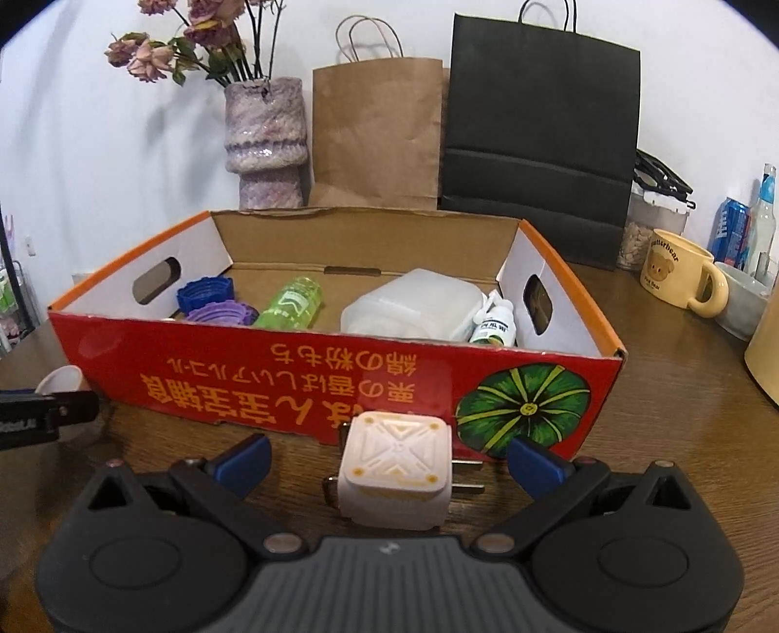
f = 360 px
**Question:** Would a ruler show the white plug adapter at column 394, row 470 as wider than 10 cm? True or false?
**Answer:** False

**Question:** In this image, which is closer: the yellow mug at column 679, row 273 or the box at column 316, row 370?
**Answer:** The box sits closer.

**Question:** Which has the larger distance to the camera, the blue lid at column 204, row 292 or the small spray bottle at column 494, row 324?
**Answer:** The blue lid, it's more distant.

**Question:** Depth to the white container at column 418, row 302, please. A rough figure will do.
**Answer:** Close to 22 cm.

